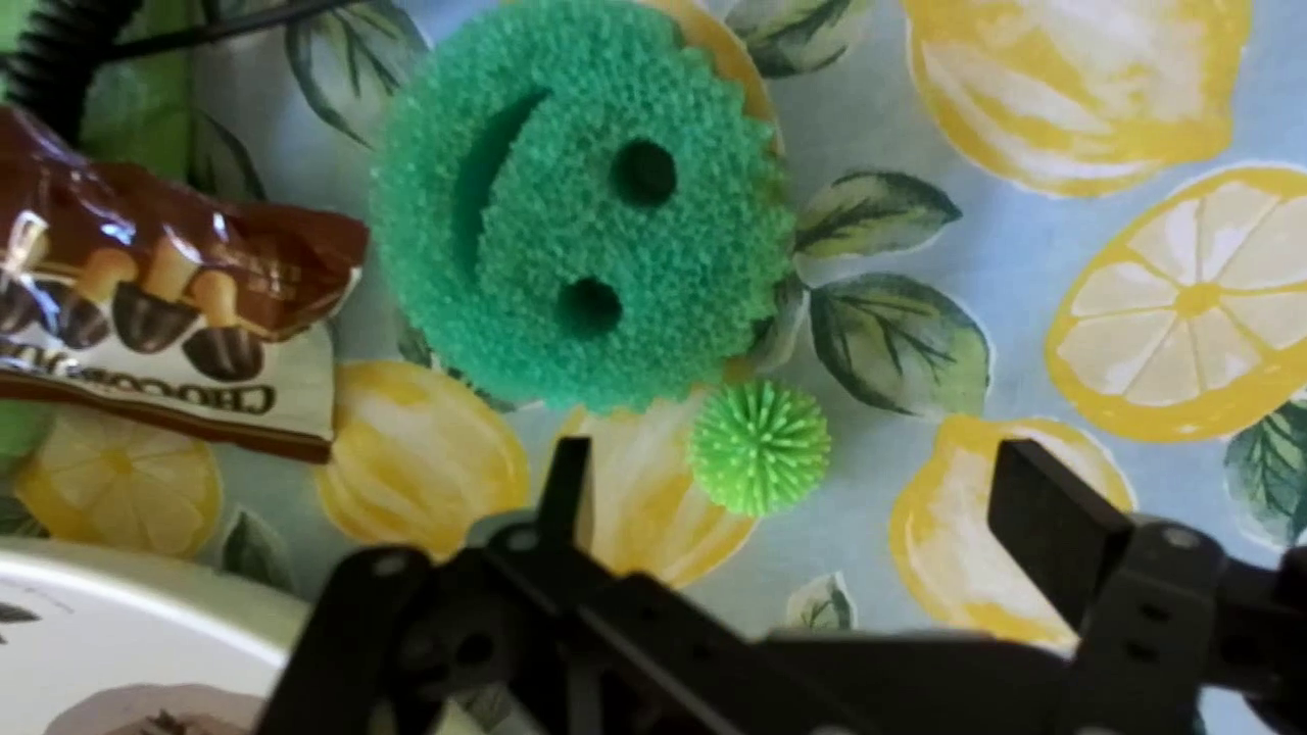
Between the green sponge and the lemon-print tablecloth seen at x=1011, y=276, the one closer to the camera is the green sponge.
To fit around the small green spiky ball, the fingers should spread 0.04 m.
